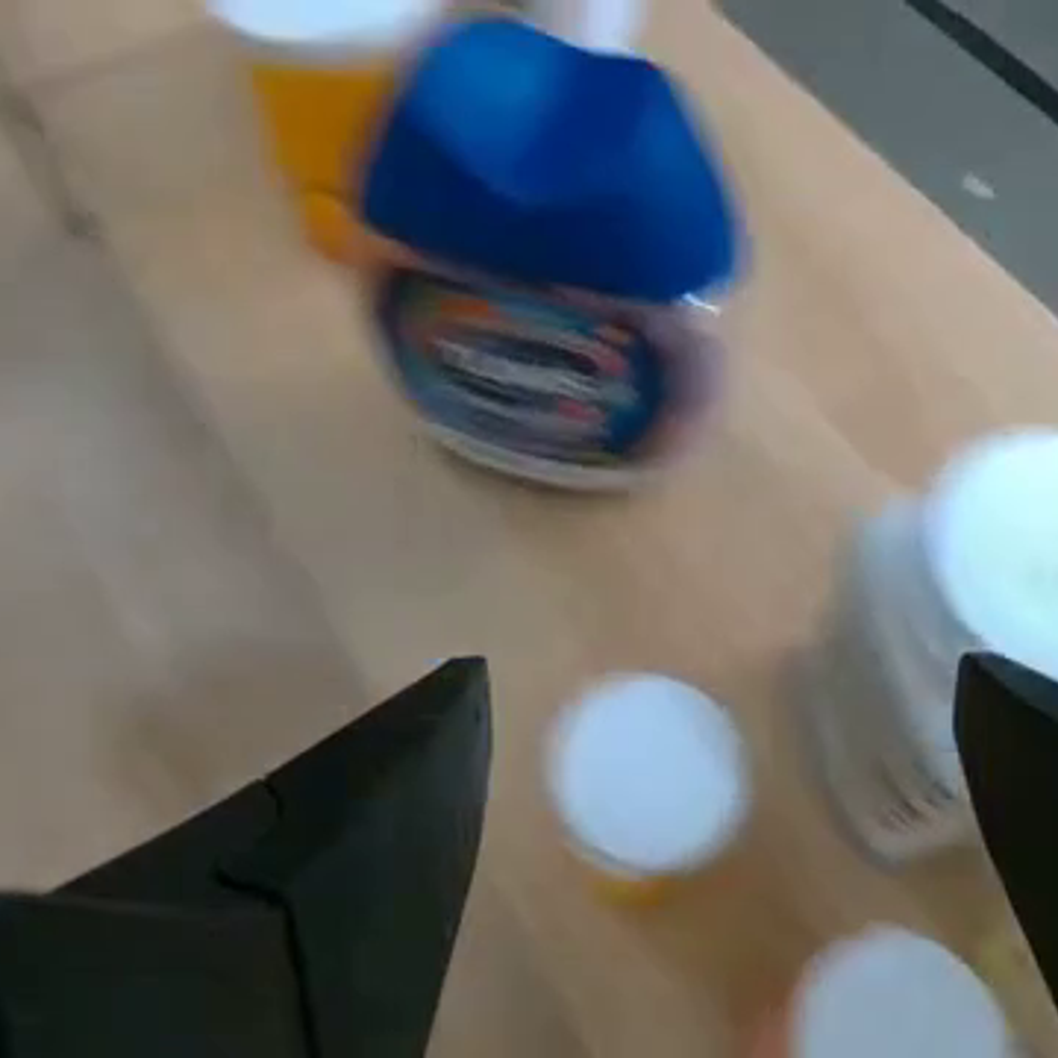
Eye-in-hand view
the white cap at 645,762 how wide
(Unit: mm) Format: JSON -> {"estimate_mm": 27}
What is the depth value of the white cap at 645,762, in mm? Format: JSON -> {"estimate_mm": 129}
